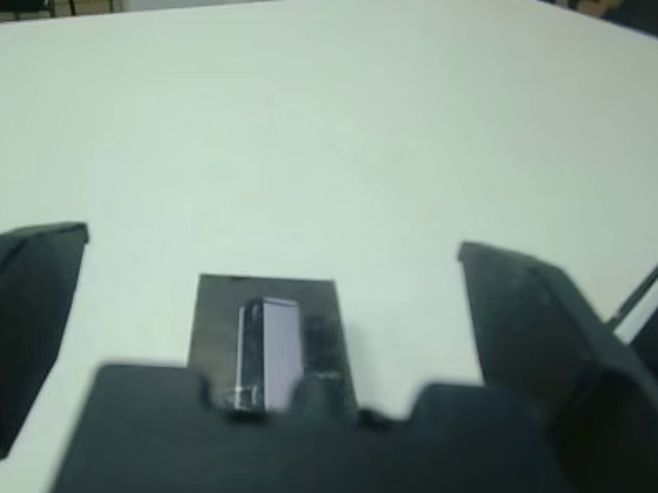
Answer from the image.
In terms of distance from the camera, by what margin does the spot at pixel (620,88) exceed the spot at pixel (633,452)? Answer in cm.

47.8 cm

Estimate the distance between the camera and the spot at pixel (451,209). Answer in cm.

30.4 cm

Give the 3D distance separating the spot at pixel (130,349) and the spot at pixel (451,209). Answer in cm.

20.2 cm

Not the pixel distance, the real one: how far is the spot at pixel (2,341) from the spot at pixel (268,312)? Answer in cm.

10.1 cm

